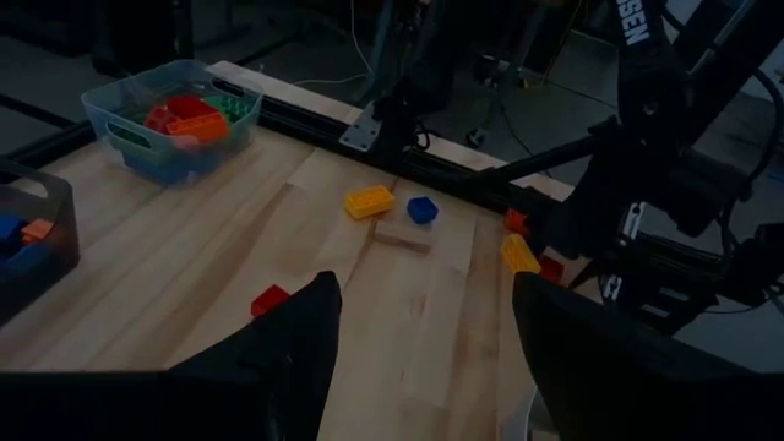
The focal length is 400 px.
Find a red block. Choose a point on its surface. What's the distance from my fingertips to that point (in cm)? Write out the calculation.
Where the fingertips would meet: pixel (431, 293), depth ≈ 11.0 cm
Red block: pixel (186, 105), depth ≈ 51.6 cm
Forward = object depth - fingertip depth = 51.6 - 11.0 = 40.6 cm
Right of the fingertips ≈ -28.2 cm
Down from the fingertips ≈ -17.4 cm
Total distance = √(forward² + right² + down²) = √(40.6² + (-28.2)² + (-17.4)²) = 52.4 cm
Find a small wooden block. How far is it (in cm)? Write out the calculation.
Pixel: (398, 234)
Opposite edges: (375, 228), (432, 243)
Apparent size = √((432 - 375)² + (243 - 228)²) = 59 px
True size ≈ 7.8 cm
Distance from the camera = focal length × true size / apparent size = 400 × 7.8 / 59 = 52.9 cm
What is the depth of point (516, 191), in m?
0.660
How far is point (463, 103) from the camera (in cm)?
320.4
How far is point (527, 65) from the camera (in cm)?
374.4
